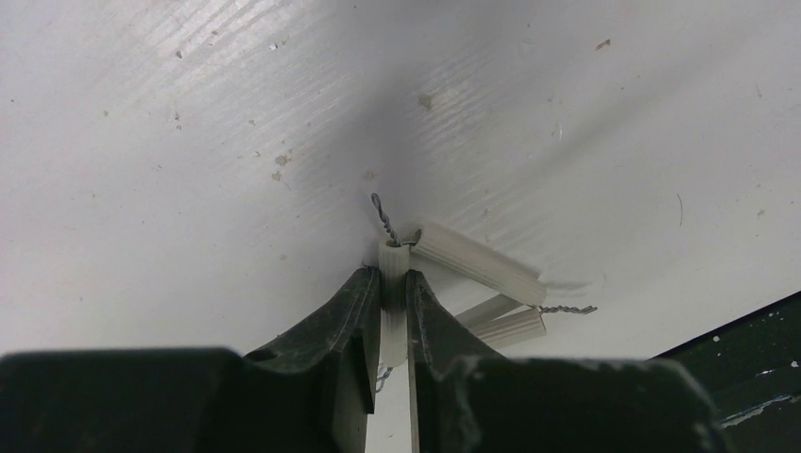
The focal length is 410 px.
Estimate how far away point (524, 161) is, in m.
0.13
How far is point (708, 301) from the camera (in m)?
0.17
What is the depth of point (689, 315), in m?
0.18
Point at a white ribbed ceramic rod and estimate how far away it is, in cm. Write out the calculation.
Pixel: (443, 245)
Edges: (473, 279), (488, 247)
Apparent span = sqrt((488 - 473)**2 + (279 - 247)**2) = 35 px
Real span ~ 1.3 cm
Depth = focal length * real span / apparent span = 410 * 1.3 / 35 = 15.2 cm
